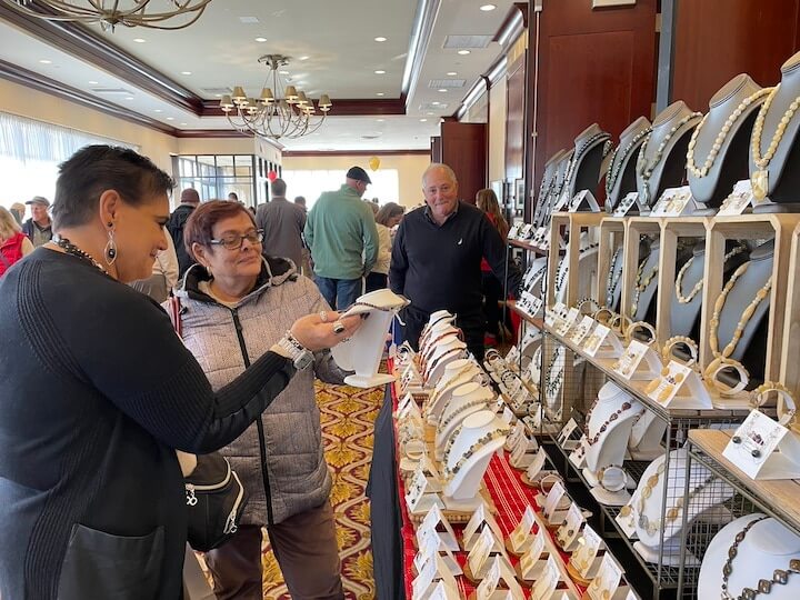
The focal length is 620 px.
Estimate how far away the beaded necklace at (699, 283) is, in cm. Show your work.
Opposite edges: (676, 300), (739, 242)
True size ≈ 16.5 cm
Size in the image = √((739 − 676)² + (300 − 242)²) = 86 px
Distance = focal length × true size ÷ size in the image = 620 × 16.5 ÷ 86 = 119.0 cm
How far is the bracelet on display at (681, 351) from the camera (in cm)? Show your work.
Opposite edges: (661, 351), (698, 351)
True size ≈ 6.8 cm
Size in the image = 698 − 661 = 37 px
Distance = focal length × true size ÷ size in the image = 620 × 6.8 ÷ 37 = 113.9 cm
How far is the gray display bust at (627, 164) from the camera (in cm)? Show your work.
Opposite edges: (634, 121), (613, 210)
True size ≈ 24.0 cm
Size in the image = √((634 − 613)² + (210 − 121)²) = 91 px
Distance = focal length × true size ÷ size in the image = 620 × 24.0 ÷ 91 = 163.5 cm
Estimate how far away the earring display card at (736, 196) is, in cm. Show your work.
Opposite edges: (748, 179), (724, 215)
True size ≈ 7.4 cm
Size in the image = √((748 − 724)² + (215 − 179)²) = 43 px
Distance = focal length × true size ÷ size in the image = 620 × 7.4 ÷ 43 = 106.7 cm
